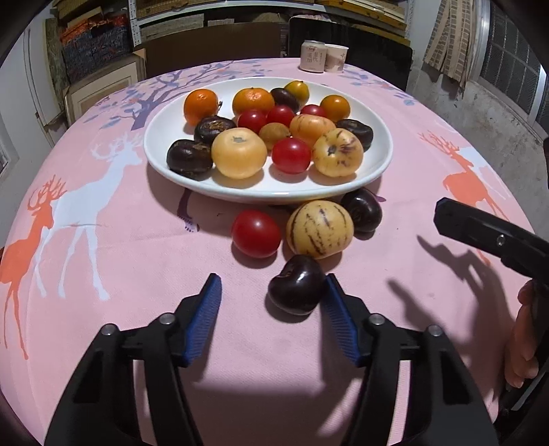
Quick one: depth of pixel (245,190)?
120 mm.
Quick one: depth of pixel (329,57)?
415 mm.
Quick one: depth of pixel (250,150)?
148 mm.
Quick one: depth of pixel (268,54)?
989 mm.
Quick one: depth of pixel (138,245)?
136 mm.
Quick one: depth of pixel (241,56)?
965 mm.
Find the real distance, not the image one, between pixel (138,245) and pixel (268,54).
1373 mm.
